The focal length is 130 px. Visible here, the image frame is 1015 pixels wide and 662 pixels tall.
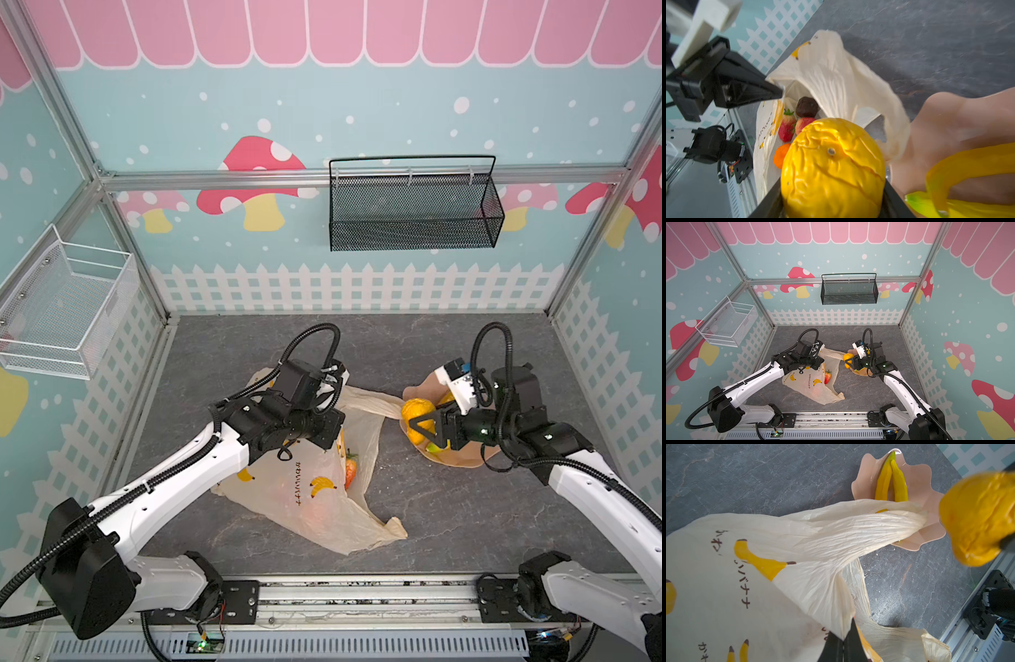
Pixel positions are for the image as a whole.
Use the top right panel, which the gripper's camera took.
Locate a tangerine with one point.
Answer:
[781, 156]

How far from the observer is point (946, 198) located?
0.652 ft

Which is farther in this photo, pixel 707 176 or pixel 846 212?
pixel 707 176

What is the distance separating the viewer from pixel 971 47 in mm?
297

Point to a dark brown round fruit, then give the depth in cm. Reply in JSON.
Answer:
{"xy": [806, 109], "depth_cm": 36.5}

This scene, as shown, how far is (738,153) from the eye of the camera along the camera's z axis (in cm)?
43.2

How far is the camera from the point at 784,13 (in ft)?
2.119

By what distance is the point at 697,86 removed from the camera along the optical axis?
135 millimetres

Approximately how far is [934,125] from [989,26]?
0.257 m

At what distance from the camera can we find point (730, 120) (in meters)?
0.602

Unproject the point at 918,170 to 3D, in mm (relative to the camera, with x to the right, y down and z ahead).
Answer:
(129, 95, 235)

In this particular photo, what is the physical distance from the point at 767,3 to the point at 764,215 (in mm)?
778

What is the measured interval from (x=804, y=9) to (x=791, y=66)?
2.207ft

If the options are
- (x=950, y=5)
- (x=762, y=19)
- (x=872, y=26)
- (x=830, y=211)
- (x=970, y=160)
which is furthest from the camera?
(x=762, y=19)

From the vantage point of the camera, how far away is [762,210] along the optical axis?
0.066m

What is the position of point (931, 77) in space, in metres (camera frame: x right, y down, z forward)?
(0.200, -0.065, 0.307)

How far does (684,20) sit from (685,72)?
0.049m

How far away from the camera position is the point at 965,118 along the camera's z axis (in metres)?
0.226

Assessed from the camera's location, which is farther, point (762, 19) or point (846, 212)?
point (762, 19)
